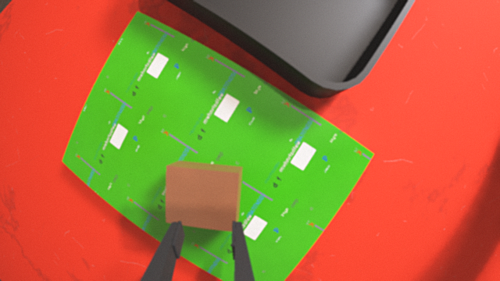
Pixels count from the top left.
Query: Compute the distance from the fingertips to the point at (476, 62). (Unit: inches) Round it.
Result: 10 in
Query: Compute the distance from the fingertips to the point at (32, 55). (Unit: inches) Round it.
Result: 9 in
Query: Compute the distance from the fingertips to the point at (376, 5). (Unit: inches) Round it.
Result: 7 in
Query: fingertips to the book, forward component along the gripper's pointing direction only? (Unit: inches) Round it.
Result: 2 in
